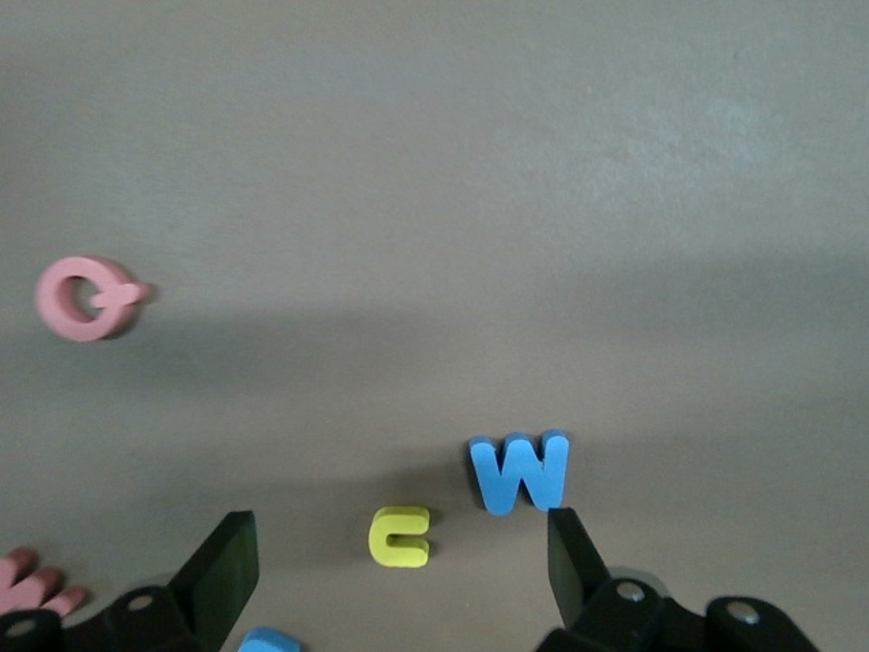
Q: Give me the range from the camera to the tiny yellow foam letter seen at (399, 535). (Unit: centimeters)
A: 22
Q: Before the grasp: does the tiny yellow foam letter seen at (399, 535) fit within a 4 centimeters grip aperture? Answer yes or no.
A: yes
